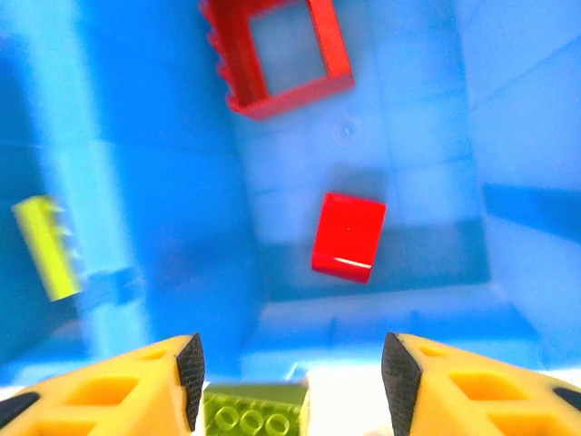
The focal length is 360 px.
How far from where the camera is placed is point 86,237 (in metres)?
0.114

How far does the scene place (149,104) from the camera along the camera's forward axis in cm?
13.5

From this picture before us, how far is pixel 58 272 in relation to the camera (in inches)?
8.68

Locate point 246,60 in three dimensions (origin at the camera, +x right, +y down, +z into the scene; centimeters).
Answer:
(-2.2, -8.9, 19.9)

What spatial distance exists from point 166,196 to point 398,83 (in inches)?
5.27

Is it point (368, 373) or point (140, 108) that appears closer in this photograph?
point (140, 108)

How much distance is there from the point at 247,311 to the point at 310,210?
0.067 meters

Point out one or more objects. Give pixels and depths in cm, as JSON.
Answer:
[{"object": "small red plastic brick", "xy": [349, 238], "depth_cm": 18.5}]

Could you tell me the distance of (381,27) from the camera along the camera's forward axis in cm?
18.7

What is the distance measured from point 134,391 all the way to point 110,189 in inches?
2.68

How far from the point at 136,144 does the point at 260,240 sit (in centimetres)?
10.8

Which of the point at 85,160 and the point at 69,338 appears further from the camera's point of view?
the point at 69,338

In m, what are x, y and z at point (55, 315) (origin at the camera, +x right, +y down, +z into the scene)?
(-0.159, 0.067, 0.244)

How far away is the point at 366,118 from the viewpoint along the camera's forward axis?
195 mm

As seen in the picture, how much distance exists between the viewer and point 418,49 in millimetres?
184

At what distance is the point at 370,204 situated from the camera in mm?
180

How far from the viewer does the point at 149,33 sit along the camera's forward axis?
14.1 cm
